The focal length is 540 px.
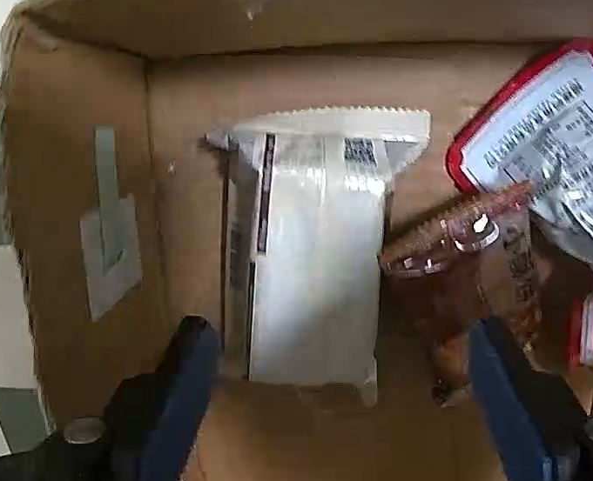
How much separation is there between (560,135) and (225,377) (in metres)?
0.17

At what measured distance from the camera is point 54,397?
0.383ft

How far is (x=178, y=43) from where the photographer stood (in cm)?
15.7

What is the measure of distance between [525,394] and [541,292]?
152mm

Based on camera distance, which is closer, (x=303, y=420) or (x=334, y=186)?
(x=334, y=186)

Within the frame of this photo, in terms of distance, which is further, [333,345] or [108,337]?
[333,345]

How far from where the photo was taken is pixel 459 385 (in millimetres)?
210

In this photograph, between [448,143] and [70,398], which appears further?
[448,143]

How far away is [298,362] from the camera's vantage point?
0.618 feet

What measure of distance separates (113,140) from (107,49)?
2.8cm

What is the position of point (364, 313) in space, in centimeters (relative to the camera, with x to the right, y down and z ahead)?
(2.4, 2.6, 18.7)

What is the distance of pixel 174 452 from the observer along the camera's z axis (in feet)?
0.28

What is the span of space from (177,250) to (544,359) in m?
0.17

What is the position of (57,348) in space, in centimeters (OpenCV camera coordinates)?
(-5.8, 2.7, 12.0)

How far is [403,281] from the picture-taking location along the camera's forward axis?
18.9 cm

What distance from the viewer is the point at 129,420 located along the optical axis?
0.264ft

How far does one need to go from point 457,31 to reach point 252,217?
9.2cm

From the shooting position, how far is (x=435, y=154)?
0.20m

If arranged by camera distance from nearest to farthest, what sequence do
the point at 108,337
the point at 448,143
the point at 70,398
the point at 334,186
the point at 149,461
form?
the point at 149,461 → the point at 70,398 → the point at 108,337 → the point at 334,186 → the point at 448,143

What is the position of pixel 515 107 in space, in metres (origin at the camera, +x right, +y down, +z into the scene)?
(0.085, -0.051, 0.190)

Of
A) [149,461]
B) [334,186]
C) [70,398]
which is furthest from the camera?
[334,186]

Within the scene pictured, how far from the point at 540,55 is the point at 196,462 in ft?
0.75

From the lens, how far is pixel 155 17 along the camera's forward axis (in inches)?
4.61
